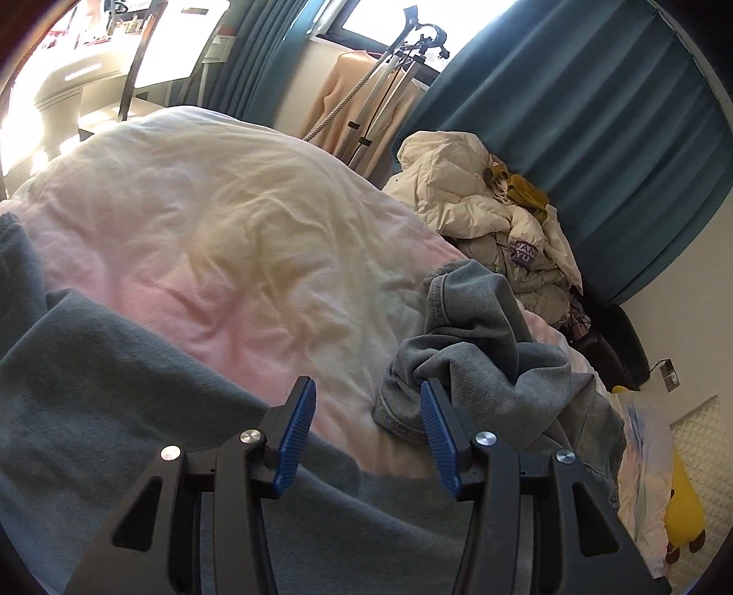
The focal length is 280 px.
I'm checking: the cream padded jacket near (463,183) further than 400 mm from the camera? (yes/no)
Yes.
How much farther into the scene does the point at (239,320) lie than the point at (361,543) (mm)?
69 mm.
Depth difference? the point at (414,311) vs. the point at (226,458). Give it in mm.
237 mm.
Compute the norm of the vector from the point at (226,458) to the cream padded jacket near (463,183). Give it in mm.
966 mm.
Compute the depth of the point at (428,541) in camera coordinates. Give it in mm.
147 mm.
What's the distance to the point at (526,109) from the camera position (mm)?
837 mm.
